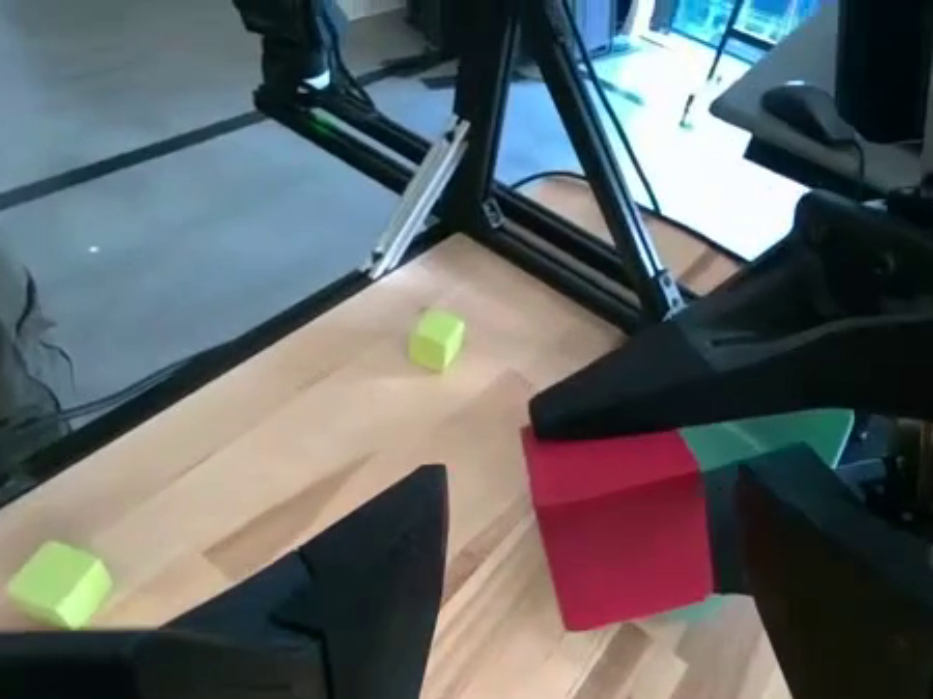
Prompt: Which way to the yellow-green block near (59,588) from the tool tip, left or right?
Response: left

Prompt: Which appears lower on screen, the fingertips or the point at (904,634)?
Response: the point at (904,634)

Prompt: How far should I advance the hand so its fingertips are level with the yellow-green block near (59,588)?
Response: 16.8 cm

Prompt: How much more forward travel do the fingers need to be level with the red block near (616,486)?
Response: 0.9 cm

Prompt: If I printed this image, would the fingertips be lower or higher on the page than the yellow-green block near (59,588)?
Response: higher

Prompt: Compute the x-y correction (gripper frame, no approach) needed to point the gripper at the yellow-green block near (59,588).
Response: left: 24.2 cm and down: 15.4 cm

